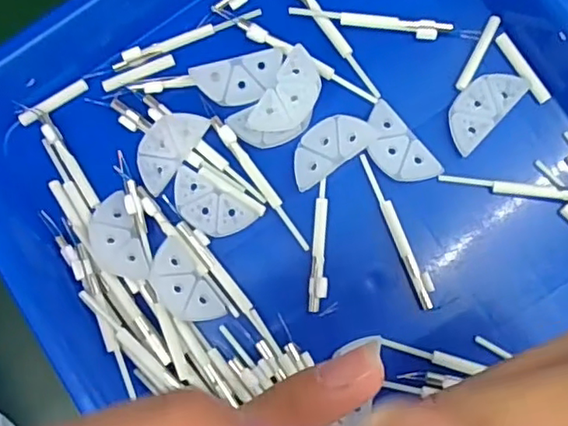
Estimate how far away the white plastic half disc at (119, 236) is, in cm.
25.7
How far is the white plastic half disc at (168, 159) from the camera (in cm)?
25.9
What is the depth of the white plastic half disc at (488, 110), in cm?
25.4
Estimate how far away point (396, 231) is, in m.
0.25
